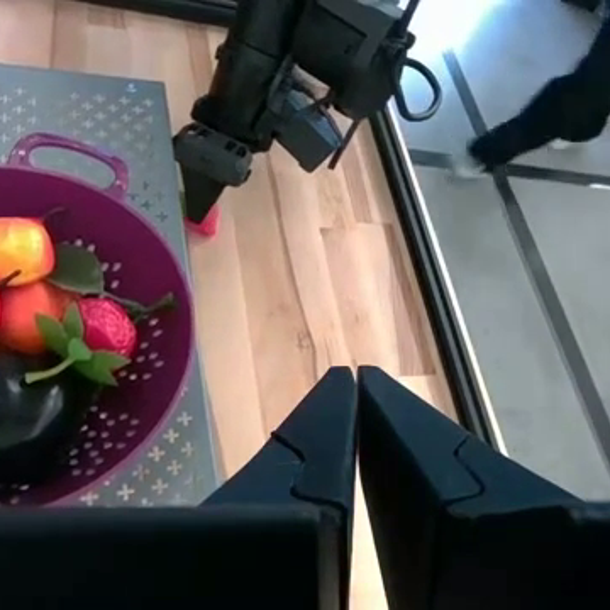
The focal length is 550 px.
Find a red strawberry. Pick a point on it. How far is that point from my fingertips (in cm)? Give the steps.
Where the fingertips would meet: pixel (368, 395), depth: about 10.9 cm
Red strawberry: pixel (107, 324), depth: about 21.6 cm
Forward = object depth - fingertip depth = 21.6 - 10.9 = 10.7 cm
Right of the fingertips: about -9.1 cm
Down from the fingertips: about -0.9 cm
Distance = sqrt(forward^2 + right^2 + down^2) = sqrt(10.7^2 + (-9.1)^2 + (-0.9)^2) = 14.1 cm
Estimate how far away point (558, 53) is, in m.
2.89
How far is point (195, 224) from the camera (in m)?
0.49
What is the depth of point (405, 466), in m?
0.07
